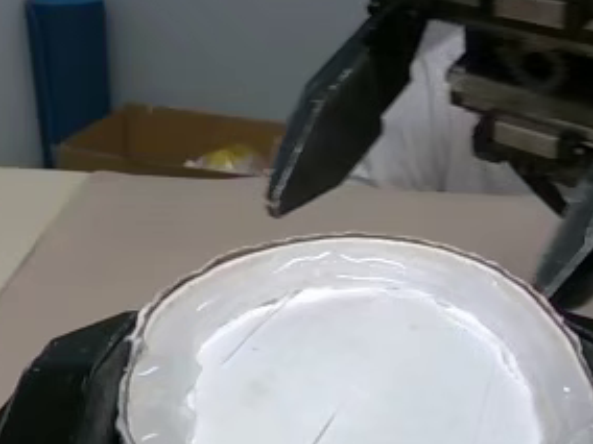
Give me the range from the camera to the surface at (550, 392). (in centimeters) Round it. 8 cm
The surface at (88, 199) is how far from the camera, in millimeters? 650 mm
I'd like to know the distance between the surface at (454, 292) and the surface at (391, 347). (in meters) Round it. 0.01 m
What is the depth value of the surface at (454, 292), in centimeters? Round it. 9 cm
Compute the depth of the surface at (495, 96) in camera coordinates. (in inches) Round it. 8 in
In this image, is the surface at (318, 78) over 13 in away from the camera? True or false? False
